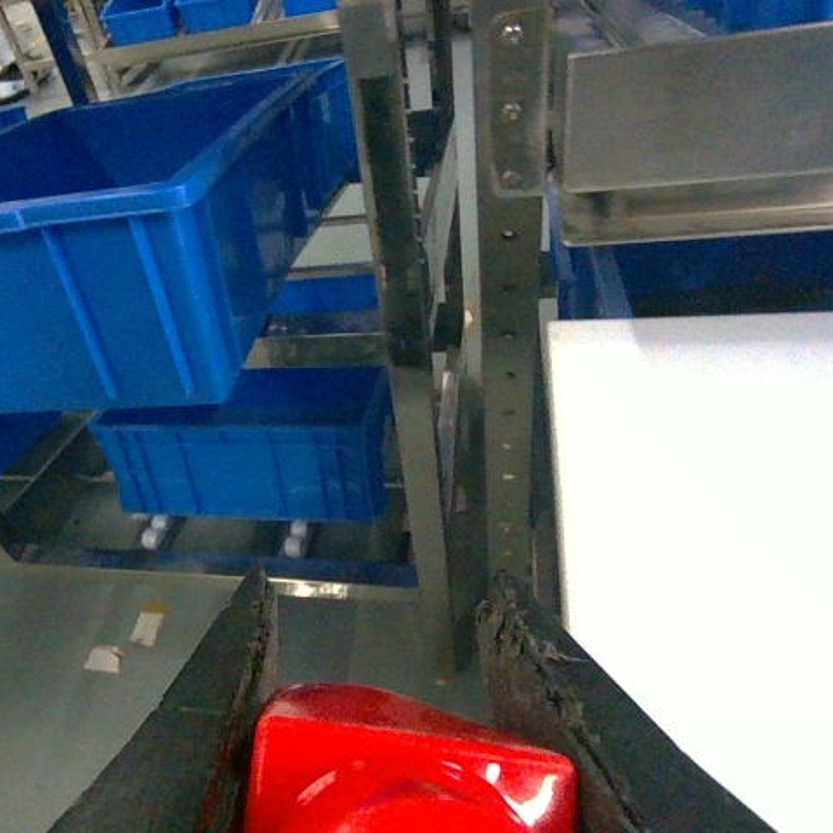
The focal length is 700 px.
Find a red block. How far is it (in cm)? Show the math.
Pixel: (406, 764)
Opposite edges: (252, 758), (566, 758)
Size in pixels = 566 - 252 = 314 px
Real size ≈ 3.3 cm
Depth = focal length * real size / size in pixels = 700 * 3.3 / 314 = 7.4 cm
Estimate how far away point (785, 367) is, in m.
0.407
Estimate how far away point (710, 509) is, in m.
0.355
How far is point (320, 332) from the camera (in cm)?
66.1
